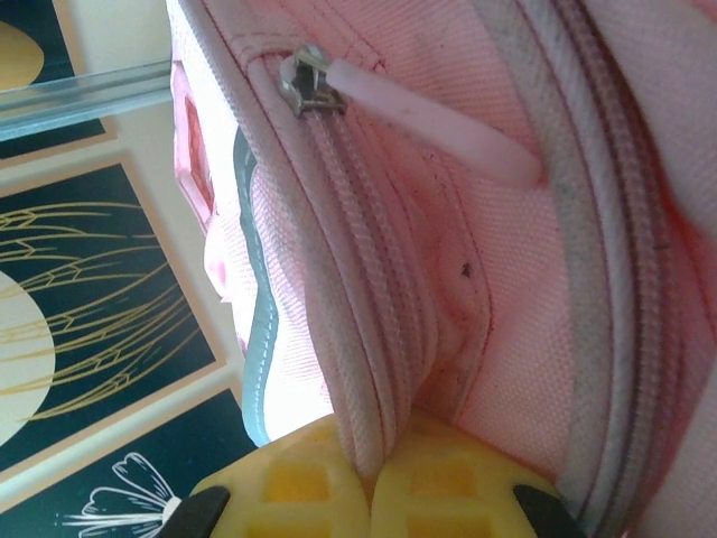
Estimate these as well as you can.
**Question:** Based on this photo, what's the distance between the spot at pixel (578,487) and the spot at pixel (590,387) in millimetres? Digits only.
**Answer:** 16

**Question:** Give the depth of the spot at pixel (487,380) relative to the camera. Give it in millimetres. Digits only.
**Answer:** 74

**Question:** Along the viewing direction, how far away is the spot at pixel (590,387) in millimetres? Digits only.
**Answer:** 61

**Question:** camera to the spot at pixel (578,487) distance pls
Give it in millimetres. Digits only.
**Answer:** 64

